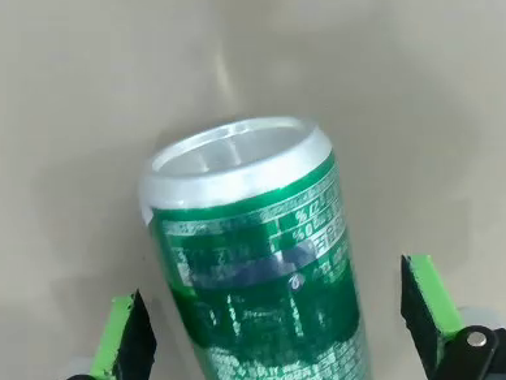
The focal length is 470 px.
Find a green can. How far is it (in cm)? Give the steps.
Pixel: (263, 279)
Opposite edges: (173, 300), (353, 270)
Size in pixels = √((353 − 173)² + (300 − 270)²) = 182 px
Real size ≈ 4.8 cm
Depth = focal length × real size ÷ size in pixels = 470 × 4.8 ÷ 182 = 12.4 cm
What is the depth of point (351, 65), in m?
0.15
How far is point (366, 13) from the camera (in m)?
0.15
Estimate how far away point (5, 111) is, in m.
0.14
